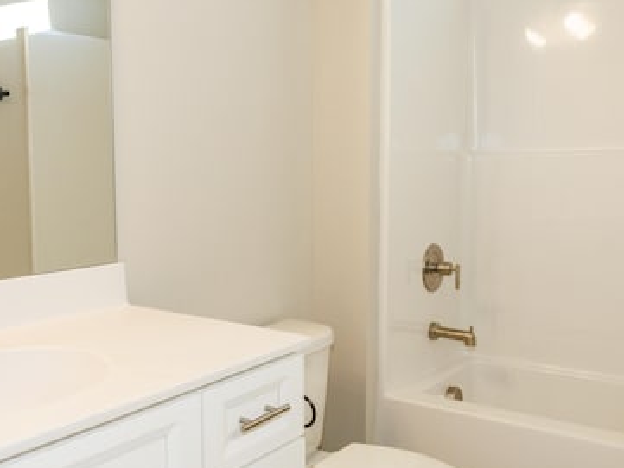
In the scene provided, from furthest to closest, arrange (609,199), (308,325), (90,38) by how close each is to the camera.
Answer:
(609,199) → (308,325) → (90,38)

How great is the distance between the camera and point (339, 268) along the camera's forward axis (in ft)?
7.48

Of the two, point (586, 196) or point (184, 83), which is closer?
point (184, 83)

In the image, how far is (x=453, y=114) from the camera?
8.77ft

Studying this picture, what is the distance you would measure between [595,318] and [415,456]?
113 centimetres

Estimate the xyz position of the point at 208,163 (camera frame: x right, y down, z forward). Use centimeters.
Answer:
(-29, -20, 186)

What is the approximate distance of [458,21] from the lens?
106 inches

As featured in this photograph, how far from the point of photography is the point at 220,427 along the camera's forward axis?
109cm

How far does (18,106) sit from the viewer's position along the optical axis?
4.66ft

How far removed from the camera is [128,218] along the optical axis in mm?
1636

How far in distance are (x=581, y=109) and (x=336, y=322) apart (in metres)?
1.24

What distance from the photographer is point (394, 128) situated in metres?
2.26

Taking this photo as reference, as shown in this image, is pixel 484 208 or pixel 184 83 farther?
pixel 484 208

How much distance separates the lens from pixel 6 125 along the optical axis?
1397 millimetres

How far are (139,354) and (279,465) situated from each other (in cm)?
33

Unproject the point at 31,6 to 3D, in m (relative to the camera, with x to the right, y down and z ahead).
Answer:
(-0.62, -0.51, 1.43)

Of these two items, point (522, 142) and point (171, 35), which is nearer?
point (171, 35)

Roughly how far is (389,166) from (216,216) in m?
0.64

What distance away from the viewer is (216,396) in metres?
1.07

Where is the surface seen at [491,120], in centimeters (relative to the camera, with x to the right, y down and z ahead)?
(71, -46, 278)

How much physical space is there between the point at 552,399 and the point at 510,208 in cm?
75

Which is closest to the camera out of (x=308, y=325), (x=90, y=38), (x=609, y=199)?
(x=90, y=38)

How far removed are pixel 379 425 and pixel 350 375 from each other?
19cm
